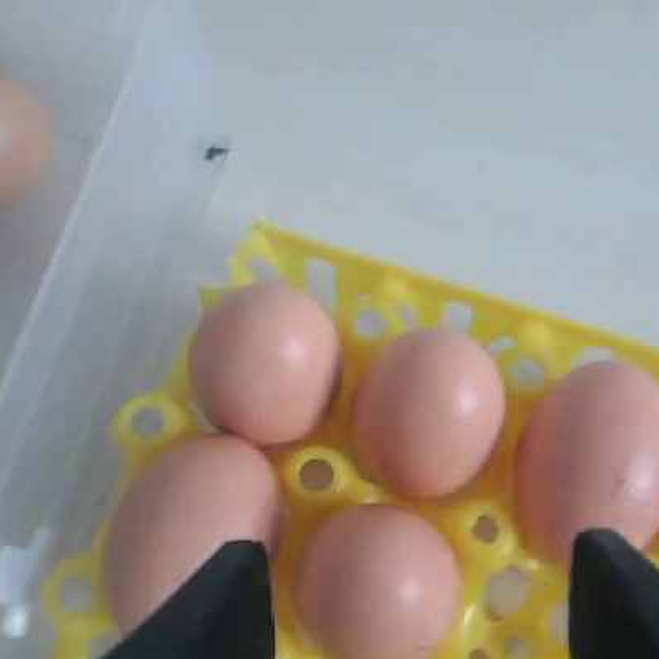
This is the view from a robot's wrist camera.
Identify whether the tray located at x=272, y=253 is left or right of the gripper in the image.
Answer: left
in gripper frame, up/down to the tray? Roughly is fine.
Answer: up by 16 mm
Is the gripper's aim off the egg by no more than 18 mm? Return a boolean.
Answer: false
